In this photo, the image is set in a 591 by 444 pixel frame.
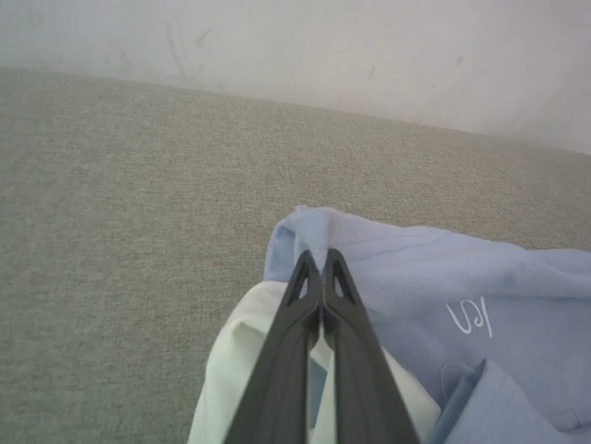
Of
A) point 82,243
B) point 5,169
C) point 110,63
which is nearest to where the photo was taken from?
point 82,243

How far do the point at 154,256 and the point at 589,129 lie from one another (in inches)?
31.88

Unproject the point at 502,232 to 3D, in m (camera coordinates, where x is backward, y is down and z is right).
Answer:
(-0.249, 0.010, 0.184)

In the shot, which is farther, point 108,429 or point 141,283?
point 141,283

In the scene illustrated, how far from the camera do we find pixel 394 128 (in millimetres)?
327

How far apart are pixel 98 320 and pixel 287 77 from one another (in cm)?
39.4

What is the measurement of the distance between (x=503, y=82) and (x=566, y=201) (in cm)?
26.3

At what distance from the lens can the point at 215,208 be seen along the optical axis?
0.702 feet

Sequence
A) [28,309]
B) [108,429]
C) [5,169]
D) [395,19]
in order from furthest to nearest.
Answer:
1. [395,19]
2. [5,169]
3. [28,309]
4. [108,429]

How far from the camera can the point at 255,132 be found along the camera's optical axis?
0.902 ft

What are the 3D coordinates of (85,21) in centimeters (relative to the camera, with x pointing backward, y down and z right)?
(-37.2, -24.0, -25.1)

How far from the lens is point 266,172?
0.803ft

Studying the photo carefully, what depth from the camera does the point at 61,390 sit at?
14.0 cm

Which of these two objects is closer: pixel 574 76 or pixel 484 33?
pixel 484 33

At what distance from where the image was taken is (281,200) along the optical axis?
0.749ft

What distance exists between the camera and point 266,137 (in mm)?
272

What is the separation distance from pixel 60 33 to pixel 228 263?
1.333ft

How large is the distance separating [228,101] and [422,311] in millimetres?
252

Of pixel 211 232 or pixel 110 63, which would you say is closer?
pixel 211 232

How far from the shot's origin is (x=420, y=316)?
17.6 cm

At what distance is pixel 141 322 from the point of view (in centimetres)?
16.1

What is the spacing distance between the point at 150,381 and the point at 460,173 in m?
0.30

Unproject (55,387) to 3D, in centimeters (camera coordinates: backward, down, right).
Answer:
(-14.0, 7.2, -10.4)
